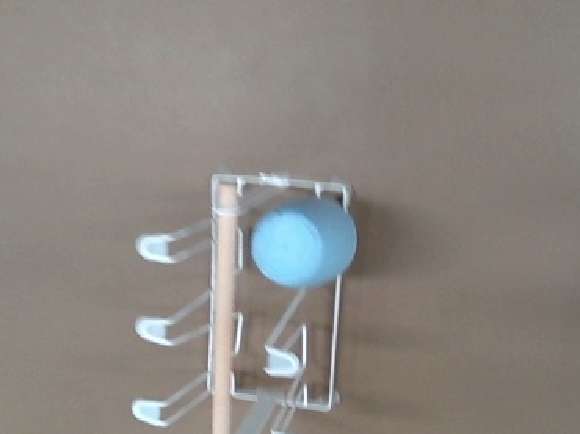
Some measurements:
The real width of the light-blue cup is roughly 6.3 cm.
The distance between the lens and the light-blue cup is 43.3 cm.
